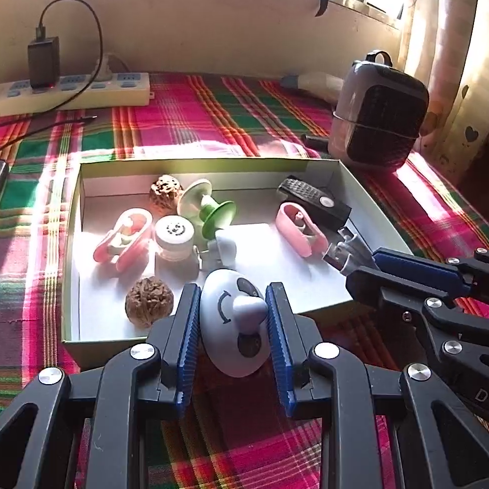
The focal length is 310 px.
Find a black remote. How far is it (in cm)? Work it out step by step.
Location: (325, 211)
Edge pixels: (281, 183), (346, 223)
Apparent size = sqrt((346 - 281)^2 + (223 - 183)^2) = 76 px
Actual size: about 6.5 cm
Depth = focal length * actual size / apparent size = 310 * 6.5 / 76 = 26.5 cm
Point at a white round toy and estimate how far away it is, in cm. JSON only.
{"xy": [234, 332], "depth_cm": 10.5}
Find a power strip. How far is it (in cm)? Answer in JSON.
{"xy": [126, 89], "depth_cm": 36.2}
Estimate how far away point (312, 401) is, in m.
0.064
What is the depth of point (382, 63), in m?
0.391
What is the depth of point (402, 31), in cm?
47.1
